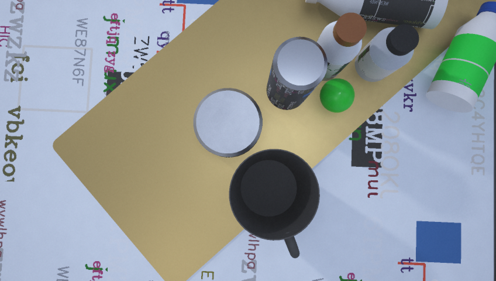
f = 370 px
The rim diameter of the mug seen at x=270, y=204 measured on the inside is 0.089 m.
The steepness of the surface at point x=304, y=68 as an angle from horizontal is 0 deg.
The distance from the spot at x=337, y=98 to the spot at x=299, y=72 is 0.110 m.
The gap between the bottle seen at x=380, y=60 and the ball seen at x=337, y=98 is 0.025 m.
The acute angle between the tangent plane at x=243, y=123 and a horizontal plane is 0 deg.
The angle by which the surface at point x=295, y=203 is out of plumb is 8 deg.
